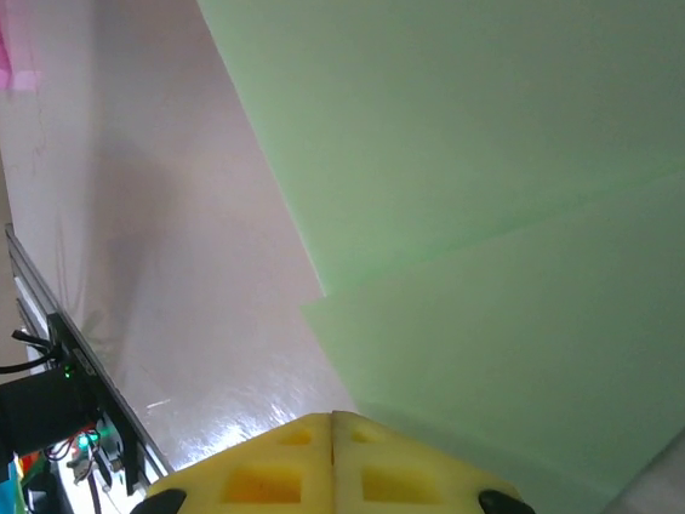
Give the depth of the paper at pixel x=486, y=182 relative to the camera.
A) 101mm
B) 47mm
A
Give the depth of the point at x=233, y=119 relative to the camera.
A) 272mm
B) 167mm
B
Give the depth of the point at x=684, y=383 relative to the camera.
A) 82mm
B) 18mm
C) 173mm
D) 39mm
A
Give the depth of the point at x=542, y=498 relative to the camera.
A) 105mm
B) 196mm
A
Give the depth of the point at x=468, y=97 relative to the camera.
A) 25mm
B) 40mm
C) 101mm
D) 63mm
C
